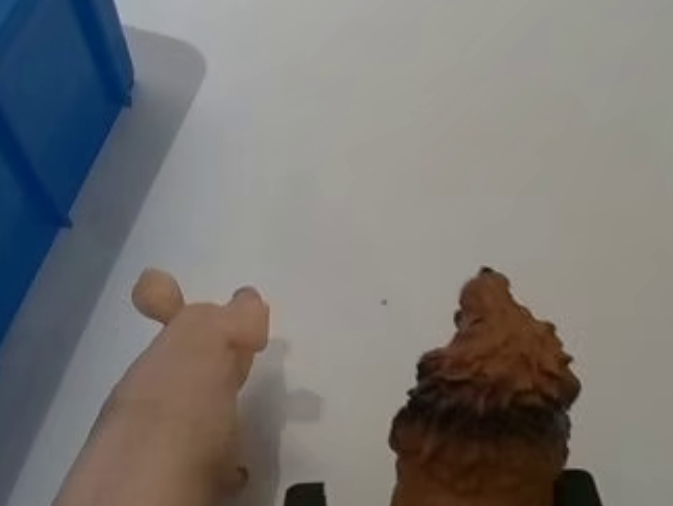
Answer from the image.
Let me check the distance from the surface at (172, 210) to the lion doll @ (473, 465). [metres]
~0.13 m
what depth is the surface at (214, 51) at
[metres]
~0.28 m
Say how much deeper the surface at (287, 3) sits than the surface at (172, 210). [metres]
~0.05 m
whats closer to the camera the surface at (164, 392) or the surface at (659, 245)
the surface at (164, 392)
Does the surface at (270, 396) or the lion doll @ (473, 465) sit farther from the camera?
the surface at (270, 396)
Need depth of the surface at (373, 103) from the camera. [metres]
~0.27 m
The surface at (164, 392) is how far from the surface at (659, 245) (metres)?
~0.15 m
